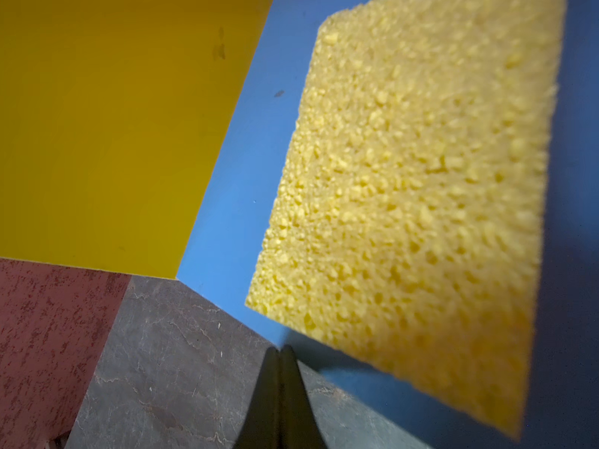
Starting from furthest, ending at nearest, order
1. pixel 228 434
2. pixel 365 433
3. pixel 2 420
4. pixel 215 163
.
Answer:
1. pixel 2 420
2. pixel 228 434
3. pixel 365 433
4. pixel 215 163

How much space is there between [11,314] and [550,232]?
1.933ft

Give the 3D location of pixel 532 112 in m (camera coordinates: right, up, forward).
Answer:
(0.056, 0.025, 0.066)

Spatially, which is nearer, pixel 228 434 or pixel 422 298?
pixel 422 298

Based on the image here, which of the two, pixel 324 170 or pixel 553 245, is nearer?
pixel 553 245

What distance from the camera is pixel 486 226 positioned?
6.5 cm

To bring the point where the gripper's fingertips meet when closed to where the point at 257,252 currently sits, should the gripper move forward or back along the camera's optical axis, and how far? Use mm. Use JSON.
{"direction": "forward", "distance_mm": 23}

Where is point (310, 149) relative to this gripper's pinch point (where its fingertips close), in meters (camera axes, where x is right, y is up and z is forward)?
(0.014, 0.076, 0.004)

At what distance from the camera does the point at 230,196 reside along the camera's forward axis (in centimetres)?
13.7

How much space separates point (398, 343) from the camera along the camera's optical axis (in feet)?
0.228

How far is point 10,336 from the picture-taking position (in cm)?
35.0

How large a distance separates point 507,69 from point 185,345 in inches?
14.63

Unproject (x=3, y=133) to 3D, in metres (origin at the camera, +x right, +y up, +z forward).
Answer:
(-0.102, 0.029, 0.076)

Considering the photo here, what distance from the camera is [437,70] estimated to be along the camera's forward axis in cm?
8.1

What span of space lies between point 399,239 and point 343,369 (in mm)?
45

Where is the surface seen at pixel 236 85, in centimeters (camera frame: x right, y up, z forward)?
(-4.1, 8.2, 15.4)

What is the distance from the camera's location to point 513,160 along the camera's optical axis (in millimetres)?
66

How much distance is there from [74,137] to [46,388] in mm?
558

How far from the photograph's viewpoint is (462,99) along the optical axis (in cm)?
7.5

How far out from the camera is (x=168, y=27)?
11.4cm

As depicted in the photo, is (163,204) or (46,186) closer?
(46,186)

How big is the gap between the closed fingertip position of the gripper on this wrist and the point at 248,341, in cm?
20.0

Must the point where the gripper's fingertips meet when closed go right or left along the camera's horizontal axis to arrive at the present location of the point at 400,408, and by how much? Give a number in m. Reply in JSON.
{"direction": "right", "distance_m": 0.039}

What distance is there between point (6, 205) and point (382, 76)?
141 millimetres

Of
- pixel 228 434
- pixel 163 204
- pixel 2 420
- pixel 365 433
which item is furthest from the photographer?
pixel 2 420

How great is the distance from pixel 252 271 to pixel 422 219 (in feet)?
0.242

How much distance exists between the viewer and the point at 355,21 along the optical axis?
0.104 metres
